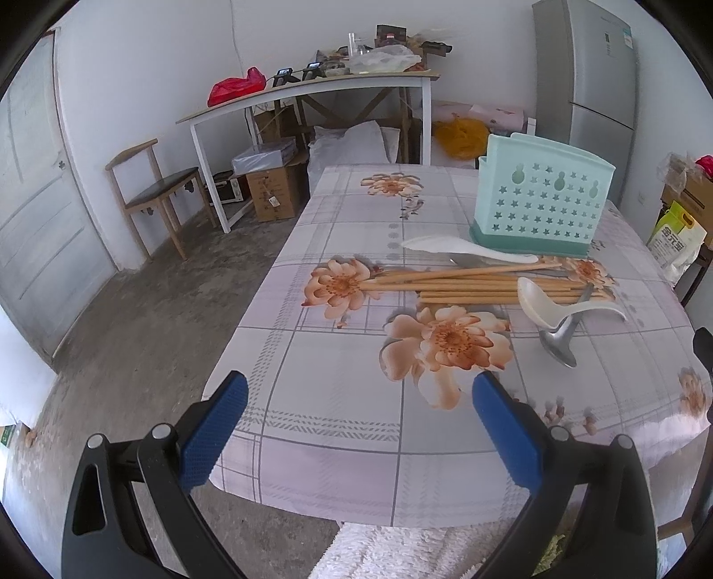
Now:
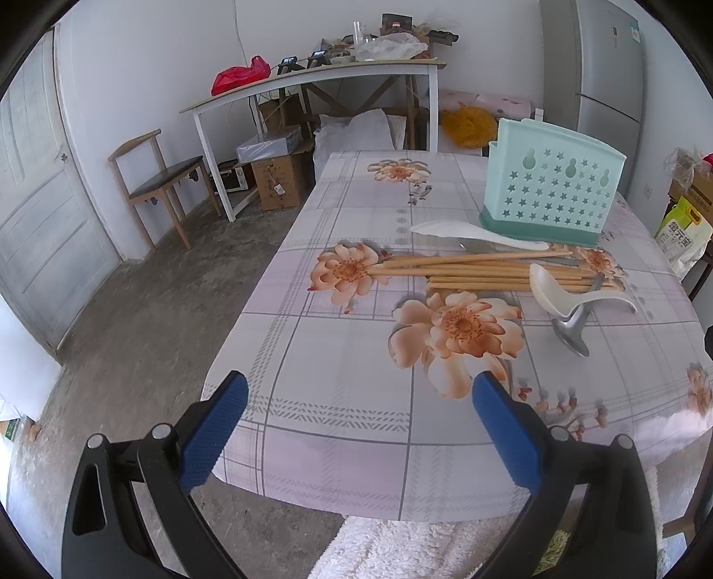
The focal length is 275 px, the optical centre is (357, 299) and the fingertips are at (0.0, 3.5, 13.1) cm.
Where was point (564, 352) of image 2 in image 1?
[552, 362]
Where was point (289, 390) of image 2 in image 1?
[285, 402]
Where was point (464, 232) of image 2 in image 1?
[454, 247]
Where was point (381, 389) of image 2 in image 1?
[372, 401]
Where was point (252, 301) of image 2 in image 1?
[248, 316]
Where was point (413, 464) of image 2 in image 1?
[404, 473]
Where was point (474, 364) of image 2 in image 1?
[463, 377]
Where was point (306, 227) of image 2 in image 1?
[300, 242]
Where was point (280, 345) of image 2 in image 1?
[276, 359]
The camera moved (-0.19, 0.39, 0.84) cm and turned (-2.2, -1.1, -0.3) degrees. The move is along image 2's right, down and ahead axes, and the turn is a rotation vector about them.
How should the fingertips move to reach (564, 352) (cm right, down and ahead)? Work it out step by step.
Match in image 1: (552, 362)
Lens distortion: too large to triangulate
Depth by eye ≈ 17.9 cm
Right of the camera ≈ 17.4 cm
Down from the camera ≈ 4.4 cm
From the fingertips = (right, down, depth) − fingertips = (17.4, 4.4, 17.9) − (0.0, 3.5, 13.1) = (17.4, 0.9, 4.8) cm
If I closed now, would that point be between the fingertips? no
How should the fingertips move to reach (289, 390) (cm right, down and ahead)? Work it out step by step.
Match in image 1: (285, 402)
Lens distortion: small
Corrected for the turn = (285, 402) rotated by (2.2, 1.1, 0.3) degrees = (291, 389)
Parallax in x = 291 − 289 = 2 px, too small to triangulate
Depth by eye ≈ 18.4 cm
Right of the camera ≈ -4.8 cm
Down from the camera ≈ 6.5 cm
From the fingertips = (right, down, depth) − fingertips = (-4.8, 6.5, 18.4) − (0.0, 3.5, 13.1) = (-4.8, 3.0, 5.3) cm
If I closed now, would that point be between the fingertips? no
